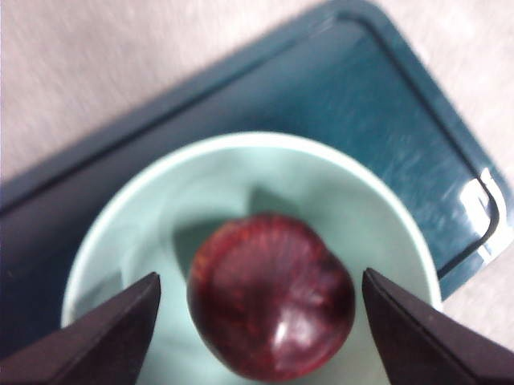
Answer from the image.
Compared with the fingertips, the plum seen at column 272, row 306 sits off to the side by 0.2 cm to the right.
